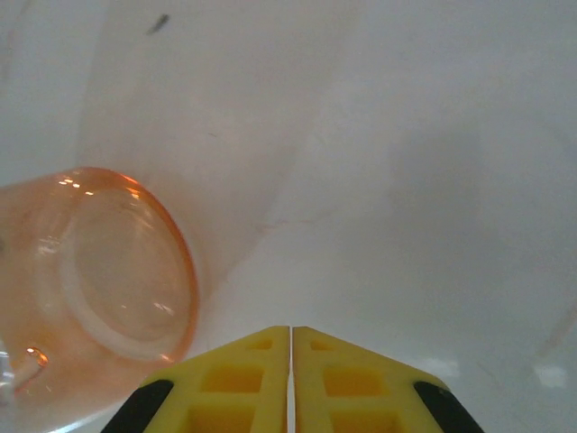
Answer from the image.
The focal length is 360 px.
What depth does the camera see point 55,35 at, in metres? 0.168 metres
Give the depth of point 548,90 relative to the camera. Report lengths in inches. 4.0 inches
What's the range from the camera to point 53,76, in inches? 6.8 inches
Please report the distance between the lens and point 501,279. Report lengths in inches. 4.5 inches
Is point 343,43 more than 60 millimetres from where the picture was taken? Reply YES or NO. YES
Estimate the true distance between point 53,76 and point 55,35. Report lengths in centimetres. 1.9 centimetres
